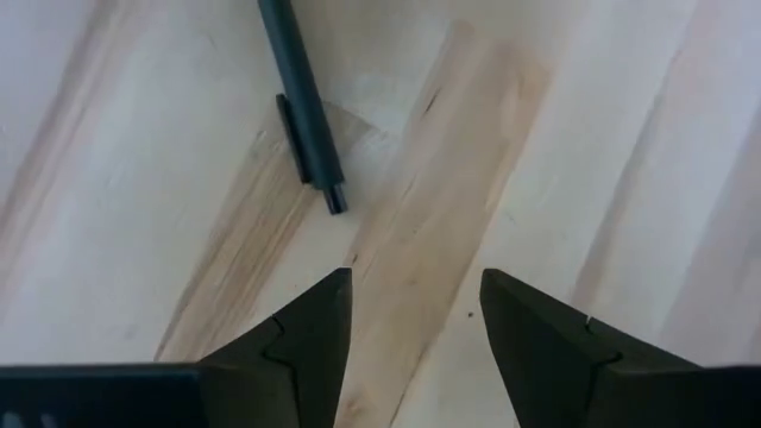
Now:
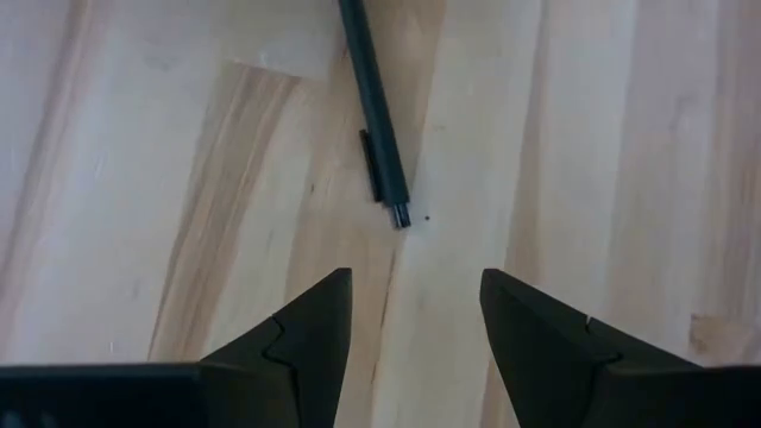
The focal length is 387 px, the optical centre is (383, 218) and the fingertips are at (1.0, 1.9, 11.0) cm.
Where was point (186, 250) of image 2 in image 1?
[196, 300]
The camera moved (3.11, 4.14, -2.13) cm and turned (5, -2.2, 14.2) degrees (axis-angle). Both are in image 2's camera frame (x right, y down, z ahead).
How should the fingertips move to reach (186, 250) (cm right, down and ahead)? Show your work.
Same point in image 1: (196, 300)
Lens distortion: small
With the camera's turn undone = (196, 300) rotated by (-5, 2.2, -14.2) degrees = (239, 377)
Parallax in y = 377 - 250 = 127 px
Pixels from centre = 377 - 218 = 159 px
Depth = (focal length * move down - pixels from centre * move ahead) / parallax = (387 * 4.14 - 159 * (-2.13)) / 127 = (1602.18 - (-338.67)) / 127 = 1940.85 / 127 = 15.3 cm
Right of the camera = (x - centre x) * depth / focal length = (186 - 383) * 15.3 / 387 = -7.8 cm
Down from the camera = (y - centre y) * depth / focal length = (250 - 218) * 15.3 / 387 = 1.3 cm
From the fingertips = (right, down, depth) - fingertips = (-7.8, 1.3, 15.3) - (1.0, 1.9, 11.0) = (-8.8, -0.6, 4.3) cm
Would closing now pinch that exact spot? no
